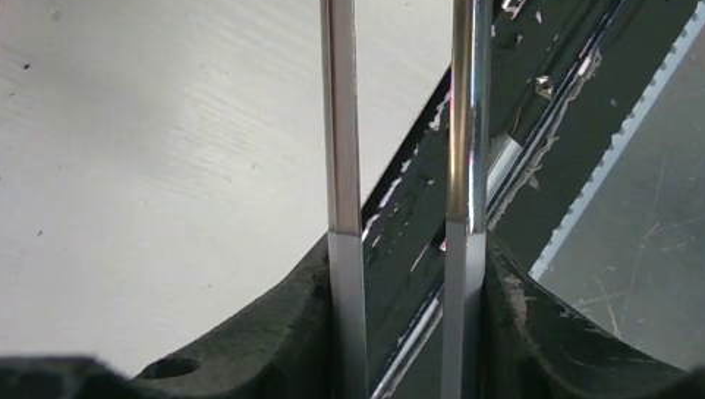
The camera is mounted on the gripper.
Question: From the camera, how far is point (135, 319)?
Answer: Somewhere near 0.291 m.

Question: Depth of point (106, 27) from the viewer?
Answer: 0.233 m from the camera.

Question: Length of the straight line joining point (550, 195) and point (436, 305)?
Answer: Looks like 0.089 m.

